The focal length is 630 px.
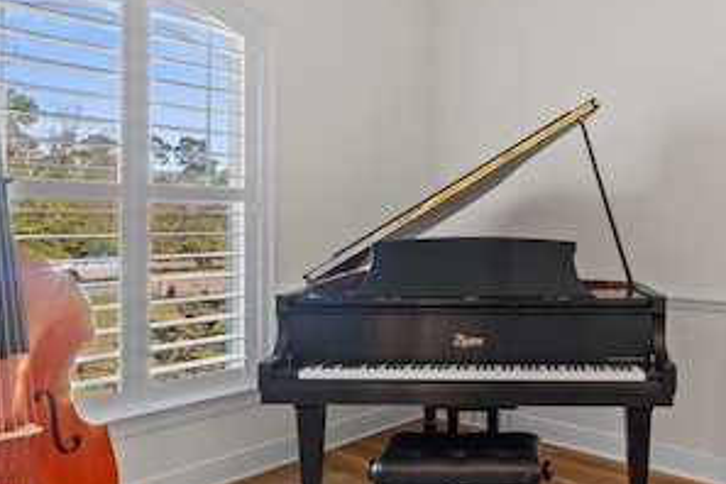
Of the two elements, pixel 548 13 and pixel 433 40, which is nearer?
pixel 548 13

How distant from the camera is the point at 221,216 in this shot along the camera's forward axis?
329cm

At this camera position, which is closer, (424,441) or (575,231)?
(424,441)

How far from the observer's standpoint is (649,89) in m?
2.99

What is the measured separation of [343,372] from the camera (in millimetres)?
2479

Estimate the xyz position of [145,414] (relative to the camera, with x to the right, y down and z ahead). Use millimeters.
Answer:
(-878, 733, 3030)

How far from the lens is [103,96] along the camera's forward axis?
2.92 meters

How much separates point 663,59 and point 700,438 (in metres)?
1.90

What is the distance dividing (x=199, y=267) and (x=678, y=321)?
2337 mm

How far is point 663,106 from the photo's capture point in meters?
2.94

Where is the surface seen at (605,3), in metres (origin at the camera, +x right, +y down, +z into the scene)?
(1.30, -1.28, 3.14)

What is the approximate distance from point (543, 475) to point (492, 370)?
44cm

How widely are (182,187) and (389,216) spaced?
4.08 ft

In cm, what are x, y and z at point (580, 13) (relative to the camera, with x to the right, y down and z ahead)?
(120, -126, 325)

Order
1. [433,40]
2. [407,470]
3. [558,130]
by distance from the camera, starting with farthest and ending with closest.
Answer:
[433,40] > [558,130] > [407,470]

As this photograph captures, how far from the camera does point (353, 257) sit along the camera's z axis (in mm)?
2823

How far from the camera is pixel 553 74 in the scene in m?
3.40

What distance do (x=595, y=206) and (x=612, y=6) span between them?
1072mm

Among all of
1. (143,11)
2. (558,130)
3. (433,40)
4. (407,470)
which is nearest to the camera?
(407,470)

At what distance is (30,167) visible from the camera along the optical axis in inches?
109

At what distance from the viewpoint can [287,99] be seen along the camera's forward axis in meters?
3.43

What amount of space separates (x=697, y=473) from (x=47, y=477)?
265 cm
